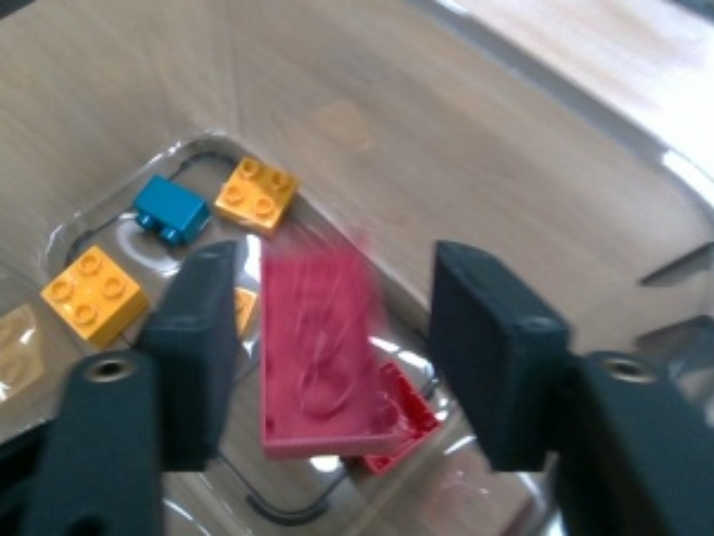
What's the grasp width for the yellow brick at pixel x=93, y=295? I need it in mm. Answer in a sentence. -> Measured across, the yellow brick at pixel x=93, y=295 comes to 31 millimetres.
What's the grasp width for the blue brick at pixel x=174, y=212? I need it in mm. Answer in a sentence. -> Measured across, the blue brick at pixel x=174, y=212 comes to 23 millimetres.
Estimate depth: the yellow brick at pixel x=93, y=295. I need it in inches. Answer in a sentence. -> The estimated depth of the yellow brick at pixel x=93, y=295 from the camera is 8.7 inches.
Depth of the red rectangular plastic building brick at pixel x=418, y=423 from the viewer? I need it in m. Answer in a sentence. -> The red rectangular plastic building brick at pixel x=418, y=423 appears at a camera distance of 0.199 metres.
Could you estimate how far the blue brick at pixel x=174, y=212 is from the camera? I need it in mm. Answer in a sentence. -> The blue brick at pixel x=174, y=212 lies at roughly 245 millimetres from the camera.
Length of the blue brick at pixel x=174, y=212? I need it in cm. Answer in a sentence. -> The physical length of the blue brick at pixel x=174, y=212 comes to roughly 3.3 centimetres.
